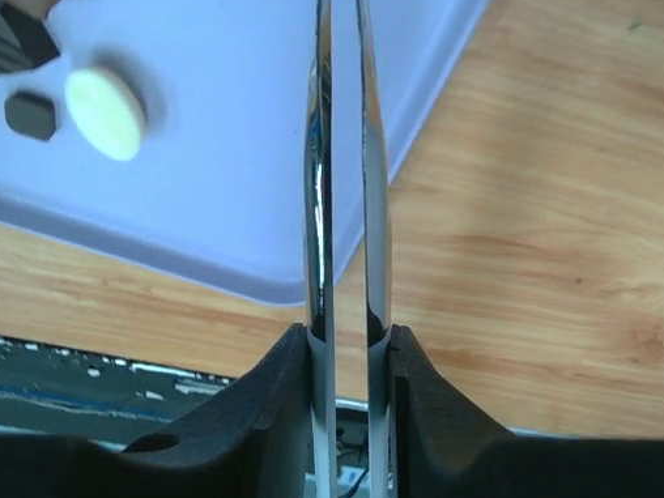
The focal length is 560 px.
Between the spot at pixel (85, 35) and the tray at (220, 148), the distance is sixty-seven millimetres.
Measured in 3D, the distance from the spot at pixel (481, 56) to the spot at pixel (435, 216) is eighty-two millimetres.
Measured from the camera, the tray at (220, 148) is two hundred fifty-seven millimetres away.
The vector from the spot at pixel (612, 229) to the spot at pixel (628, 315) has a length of sixty-nine millimetres.
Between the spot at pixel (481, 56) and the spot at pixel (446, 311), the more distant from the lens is the spot at pixel (446, 311).
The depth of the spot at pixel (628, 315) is three hundred four millimetres.
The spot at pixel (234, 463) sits sixty-five millimetres from the camera.
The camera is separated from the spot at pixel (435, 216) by two hundred seventy-three millimetres.
